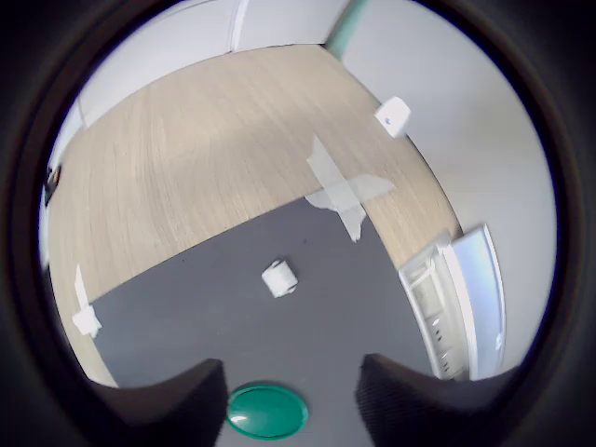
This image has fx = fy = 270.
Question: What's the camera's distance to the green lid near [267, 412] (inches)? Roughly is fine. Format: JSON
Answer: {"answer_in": 8}

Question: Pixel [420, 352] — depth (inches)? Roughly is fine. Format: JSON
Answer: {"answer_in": 10}

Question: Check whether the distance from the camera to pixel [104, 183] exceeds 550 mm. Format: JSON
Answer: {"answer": false}

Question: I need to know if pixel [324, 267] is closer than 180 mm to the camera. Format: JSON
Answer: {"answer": false}

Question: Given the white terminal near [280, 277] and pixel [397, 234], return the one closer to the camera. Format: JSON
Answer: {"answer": "white terminal near [280, 277]"}

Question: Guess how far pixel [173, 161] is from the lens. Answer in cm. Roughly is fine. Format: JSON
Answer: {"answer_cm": 26}

